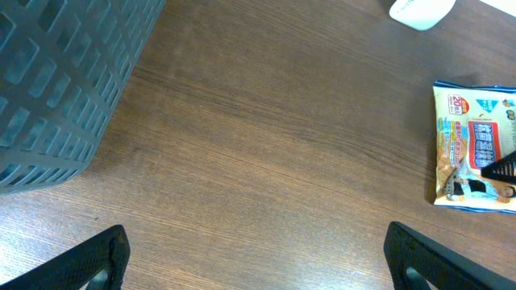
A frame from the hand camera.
[request] my fingertips and the dark basket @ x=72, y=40, less than 3 in apart? Answer yes or no.
[reply] no
